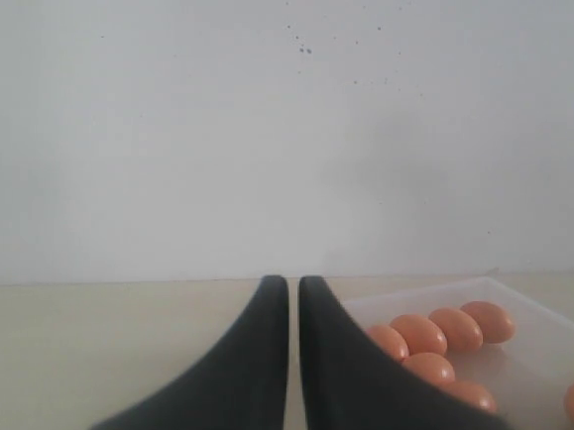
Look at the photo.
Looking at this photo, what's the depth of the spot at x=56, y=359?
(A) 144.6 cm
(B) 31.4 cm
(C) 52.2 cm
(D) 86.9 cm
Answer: C
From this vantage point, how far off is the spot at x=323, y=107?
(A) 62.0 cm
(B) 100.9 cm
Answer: A
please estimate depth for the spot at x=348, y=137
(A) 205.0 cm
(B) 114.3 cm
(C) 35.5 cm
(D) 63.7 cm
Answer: D
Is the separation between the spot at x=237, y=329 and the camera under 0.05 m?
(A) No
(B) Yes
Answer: A
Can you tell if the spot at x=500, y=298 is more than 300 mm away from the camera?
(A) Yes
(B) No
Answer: A
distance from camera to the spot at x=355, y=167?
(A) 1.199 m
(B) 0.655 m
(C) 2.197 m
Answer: B
